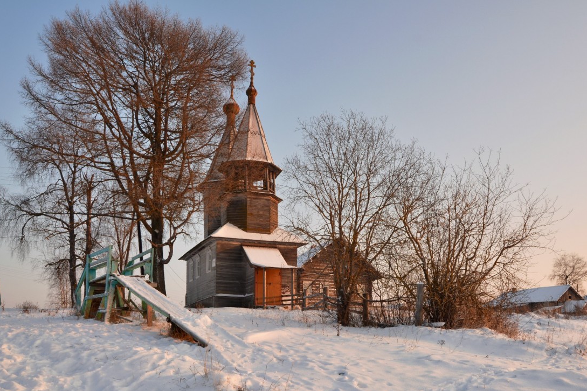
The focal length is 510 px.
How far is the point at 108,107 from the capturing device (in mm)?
18707

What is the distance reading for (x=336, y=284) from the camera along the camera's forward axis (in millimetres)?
14477

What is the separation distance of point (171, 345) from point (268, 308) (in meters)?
14.5

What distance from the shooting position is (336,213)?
569 inches

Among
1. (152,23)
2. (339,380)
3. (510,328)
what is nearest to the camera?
(339,380)

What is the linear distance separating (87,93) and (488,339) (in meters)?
15.2

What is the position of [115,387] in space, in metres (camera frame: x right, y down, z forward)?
(-2.56, 2.75, 7.26)

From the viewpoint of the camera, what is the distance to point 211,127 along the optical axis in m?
19.6

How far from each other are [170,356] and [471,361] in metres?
5.25

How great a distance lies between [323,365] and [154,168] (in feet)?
38.3

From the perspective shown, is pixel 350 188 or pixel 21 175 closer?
pixel 350 188

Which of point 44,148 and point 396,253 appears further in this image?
point 44,148

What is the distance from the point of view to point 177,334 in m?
10.4

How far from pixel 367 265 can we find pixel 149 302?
6.21m

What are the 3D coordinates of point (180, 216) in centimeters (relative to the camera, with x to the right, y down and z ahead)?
(-424, 80, 1906)

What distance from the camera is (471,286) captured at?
1366 cm

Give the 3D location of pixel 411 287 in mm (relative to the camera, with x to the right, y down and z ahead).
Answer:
(3298, 2597, 14252)

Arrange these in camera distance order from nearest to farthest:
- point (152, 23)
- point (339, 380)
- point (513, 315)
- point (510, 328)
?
point (339, 380) → point (510, 328) → point (513, 315) → point (152, 23)

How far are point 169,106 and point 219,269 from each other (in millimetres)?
10016

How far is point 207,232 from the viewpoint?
3082cm

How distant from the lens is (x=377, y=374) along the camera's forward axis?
8.13m

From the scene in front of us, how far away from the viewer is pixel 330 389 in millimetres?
7339

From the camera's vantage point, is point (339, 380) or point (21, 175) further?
point (21, 175)
